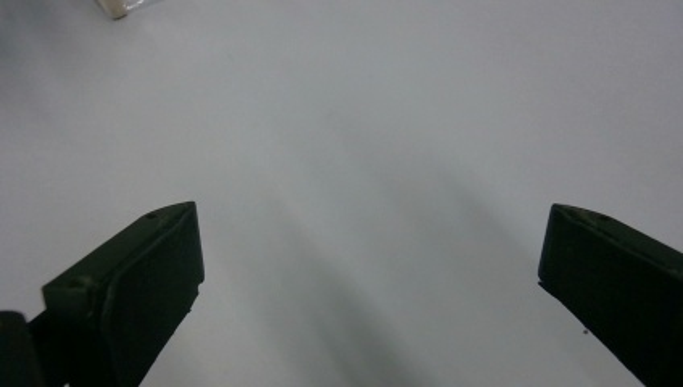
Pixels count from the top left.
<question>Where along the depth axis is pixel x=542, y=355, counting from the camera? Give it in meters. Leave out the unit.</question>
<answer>0.156</answer>
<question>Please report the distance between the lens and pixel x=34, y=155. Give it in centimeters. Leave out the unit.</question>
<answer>19.5</answer>
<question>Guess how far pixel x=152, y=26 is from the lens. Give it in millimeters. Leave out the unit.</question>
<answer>237</answer>
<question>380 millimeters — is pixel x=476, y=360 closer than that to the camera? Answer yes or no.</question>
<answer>yes</answer>
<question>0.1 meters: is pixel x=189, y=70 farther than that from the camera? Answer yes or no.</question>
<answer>yes</answer>
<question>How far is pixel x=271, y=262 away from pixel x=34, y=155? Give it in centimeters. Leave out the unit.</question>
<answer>15.0</answer>
